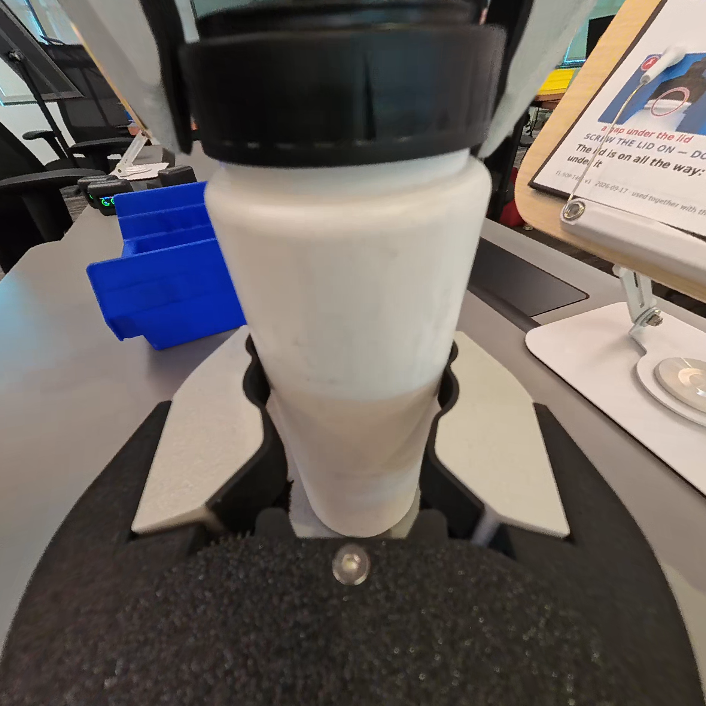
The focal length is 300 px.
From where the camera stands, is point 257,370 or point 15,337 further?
point 15,337

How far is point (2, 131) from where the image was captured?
0.95 m

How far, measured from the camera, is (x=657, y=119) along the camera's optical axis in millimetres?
171

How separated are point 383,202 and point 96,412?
309 mm

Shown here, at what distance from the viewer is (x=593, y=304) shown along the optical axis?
33.8 cm

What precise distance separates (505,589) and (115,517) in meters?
0.07

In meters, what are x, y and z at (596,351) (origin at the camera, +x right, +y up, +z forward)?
(0.226, 0.002, 0.279)

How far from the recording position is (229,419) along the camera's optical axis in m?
0.08

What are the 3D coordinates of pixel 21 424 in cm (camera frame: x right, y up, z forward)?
(-27.2, -5.9, 24.9)

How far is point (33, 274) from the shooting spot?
452mm

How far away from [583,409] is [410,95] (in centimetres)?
27.1

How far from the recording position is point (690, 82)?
0.535ft

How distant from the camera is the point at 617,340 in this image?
0.29 meters

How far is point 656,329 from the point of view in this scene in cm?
29.1

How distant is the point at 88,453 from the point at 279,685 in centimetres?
27.0

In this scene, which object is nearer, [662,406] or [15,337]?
[662,406]

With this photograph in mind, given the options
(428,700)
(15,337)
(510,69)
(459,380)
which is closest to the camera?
(428,700)

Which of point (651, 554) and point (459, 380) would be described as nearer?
point (651, 554)

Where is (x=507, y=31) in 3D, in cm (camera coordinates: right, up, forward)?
(3.1, 6.5, 6.2)

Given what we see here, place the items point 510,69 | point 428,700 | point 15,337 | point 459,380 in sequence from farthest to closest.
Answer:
point 15,337, point 459,380, point 510,69, point 428,700

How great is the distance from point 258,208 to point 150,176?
119.6 centimetres

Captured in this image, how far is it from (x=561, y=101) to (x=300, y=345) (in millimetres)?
281

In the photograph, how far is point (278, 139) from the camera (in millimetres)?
51
